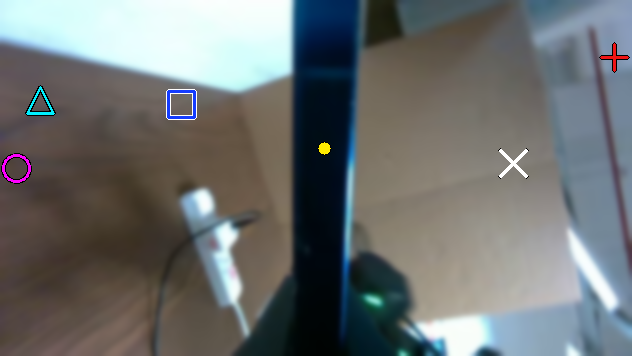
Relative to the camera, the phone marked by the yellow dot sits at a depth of 5.5cm.
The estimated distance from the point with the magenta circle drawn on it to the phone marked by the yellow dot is 37.1cm.
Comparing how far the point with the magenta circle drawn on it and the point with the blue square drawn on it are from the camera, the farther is the point with the blue square drawn on it.
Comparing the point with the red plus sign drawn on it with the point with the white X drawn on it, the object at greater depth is the point with the red plus sign drawn on it.
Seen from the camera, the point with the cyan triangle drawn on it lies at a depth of 33.7cm.
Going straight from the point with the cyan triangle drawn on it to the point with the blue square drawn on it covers 28.5cm.
